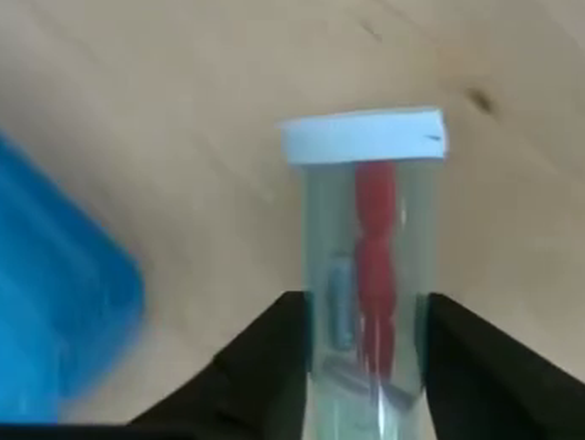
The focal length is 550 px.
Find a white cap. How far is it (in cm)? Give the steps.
Pixel: (366, 134)
Edge pixels: (283, 140), (445, 132)
Span in the image = sqrt((445 - 283)^2 + (140 - 132)^2) = 162 px
Real span: about 3.0 cm
Depth = focal length * real span / span in the image = 550 * 3.0 / 162 = 10.2 cm
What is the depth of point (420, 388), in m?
0.11
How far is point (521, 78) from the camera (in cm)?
11.0
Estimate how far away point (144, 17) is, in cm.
12.3
